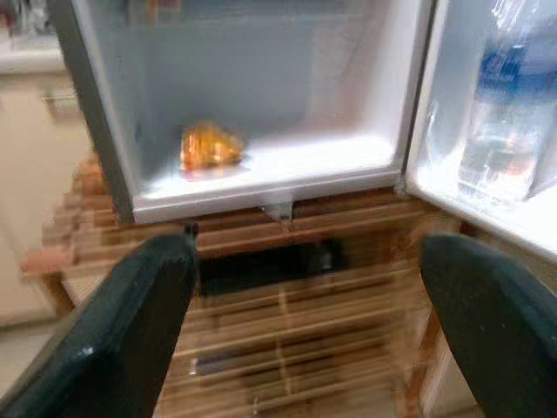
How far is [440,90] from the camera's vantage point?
385 mm

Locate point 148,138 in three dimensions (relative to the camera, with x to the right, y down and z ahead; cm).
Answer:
(-18.8, -9.9, 49.7)

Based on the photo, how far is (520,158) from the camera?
316mm

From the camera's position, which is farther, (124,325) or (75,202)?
(75,202)

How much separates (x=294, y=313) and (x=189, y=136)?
1.172 feet

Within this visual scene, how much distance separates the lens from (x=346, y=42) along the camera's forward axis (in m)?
0.56

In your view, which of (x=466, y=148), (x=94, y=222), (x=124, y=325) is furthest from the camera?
(x=94, y=222)

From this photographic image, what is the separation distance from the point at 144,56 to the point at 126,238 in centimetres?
25.0

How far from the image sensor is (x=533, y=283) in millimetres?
68

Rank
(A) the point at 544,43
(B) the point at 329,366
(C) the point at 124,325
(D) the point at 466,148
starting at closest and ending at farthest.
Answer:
(C) the point at 124,325
(A) the point at 544,43
(D) the point at 466,148
(B) the point at 329,366

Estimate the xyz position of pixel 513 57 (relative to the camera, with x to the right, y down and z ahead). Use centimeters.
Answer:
(19.1, -12.6, 29.2)

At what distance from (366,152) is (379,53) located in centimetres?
14.4

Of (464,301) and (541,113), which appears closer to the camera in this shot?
(464,301)

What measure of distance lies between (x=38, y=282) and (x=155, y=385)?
1.346 feet

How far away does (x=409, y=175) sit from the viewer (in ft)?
1.54

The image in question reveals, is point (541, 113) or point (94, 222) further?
point (94, 222)

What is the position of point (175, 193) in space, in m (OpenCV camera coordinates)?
(-0.138, -0.021, 0.457)

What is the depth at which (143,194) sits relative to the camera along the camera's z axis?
44.0 centimetres

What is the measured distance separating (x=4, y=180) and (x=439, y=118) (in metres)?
0.93

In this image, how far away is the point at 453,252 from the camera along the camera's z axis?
8.5 centimetres

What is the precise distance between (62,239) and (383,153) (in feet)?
1.48

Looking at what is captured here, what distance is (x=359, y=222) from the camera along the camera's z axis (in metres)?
0.47

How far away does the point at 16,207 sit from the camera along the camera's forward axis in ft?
2.82
